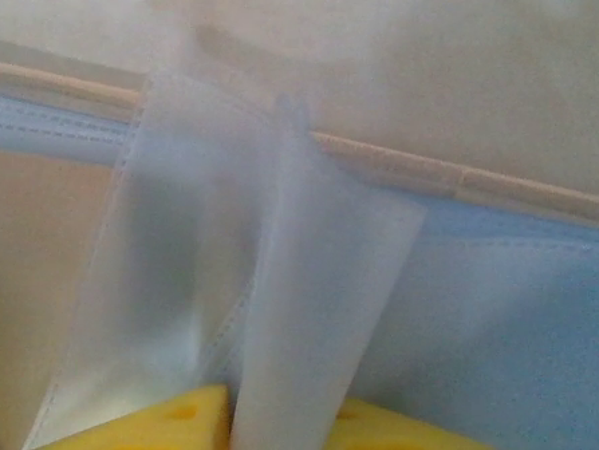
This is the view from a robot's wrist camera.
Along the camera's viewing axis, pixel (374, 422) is 7.6 cm out.
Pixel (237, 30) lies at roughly 8.3 cm from the camera.
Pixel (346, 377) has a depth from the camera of 8.2 cm.
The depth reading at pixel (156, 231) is 8.7 cm.
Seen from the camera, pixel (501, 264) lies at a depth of 8.1 cm.
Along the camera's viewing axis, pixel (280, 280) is 8.1 cm out.
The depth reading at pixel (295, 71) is 8.3 cm.
